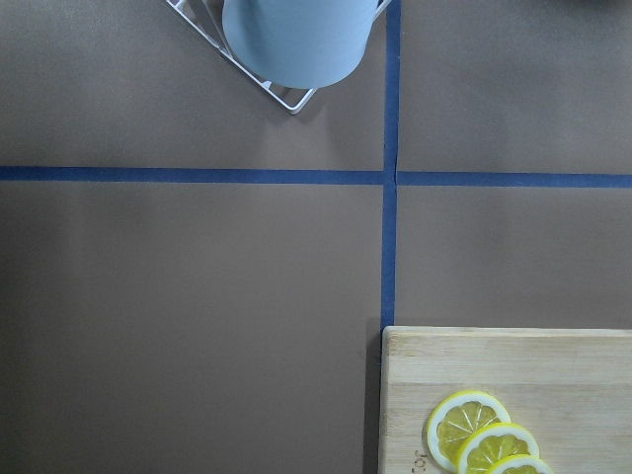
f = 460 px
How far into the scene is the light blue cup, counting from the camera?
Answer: approximately 20.3 cm
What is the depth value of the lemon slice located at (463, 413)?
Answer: approximately 31.6 cm
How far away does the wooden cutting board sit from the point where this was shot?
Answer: approximately 32.0 cm
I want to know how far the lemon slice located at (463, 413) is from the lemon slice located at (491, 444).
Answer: approximately 2.7 cm
